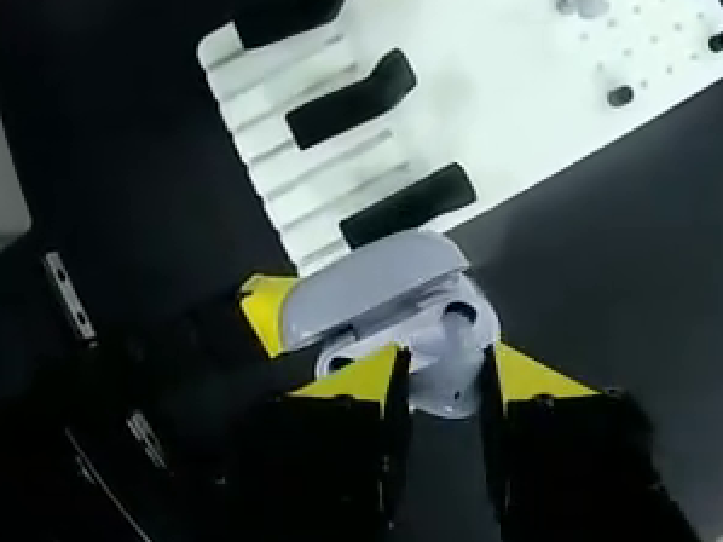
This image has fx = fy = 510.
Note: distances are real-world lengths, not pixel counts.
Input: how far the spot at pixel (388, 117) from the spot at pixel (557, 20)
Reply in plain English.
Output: roughly 10.8 centimetres
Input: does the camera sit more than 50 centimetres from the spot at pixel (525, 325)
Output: No
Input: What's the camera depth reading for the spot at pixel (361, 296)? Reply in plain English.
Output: Close to 11.9 centimetres.
